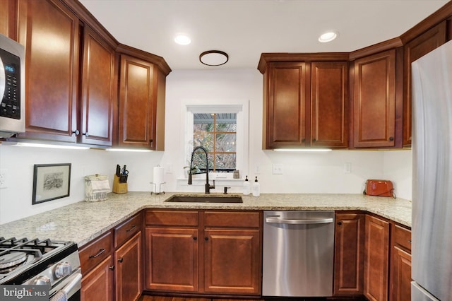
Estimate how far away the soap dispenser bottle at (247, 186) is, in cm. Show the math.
Edge pixels: (246, 175), (246, 195)
Real size ≈ 22.9 cm
Apparent size = 195 − 175 = 20 px
Focal length ≈ 200 px
Distance = focal length × real size / apparent size = 200 × 22.9 / 20 = 229.0 cm
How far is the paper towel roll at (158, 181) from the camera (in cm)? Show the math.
Edge pixels: (159, 166), (157, 193)
Real size ≈ 31.4 cm
Apparent size = √((159 − 157)² + (193 − 166)²) = 27 px
Distance = focal length × real size / apparent size = 200 × 31.4 / 27 = 232.6 cm
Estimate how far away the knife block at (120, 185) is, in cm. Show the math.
Edge pixels: (115, 174), (115, 193)
Real size ≈ 22.1 cm
Apparent size = 193 − 174 = 19 px
Distance = focal length × real size / apparent size = 200 × 22.1 / 19 = 232.6 cm
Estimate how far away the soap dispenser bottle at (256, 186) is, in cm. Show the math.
Edge pixels: (256, 176), (256, 196)
Real size ≈ 23.0 cm
Apparent size = 196 − 176 = 20 px
Distance = focal length × real size / apparent size = 200 × 23.0 / 20 = 230.0 cm
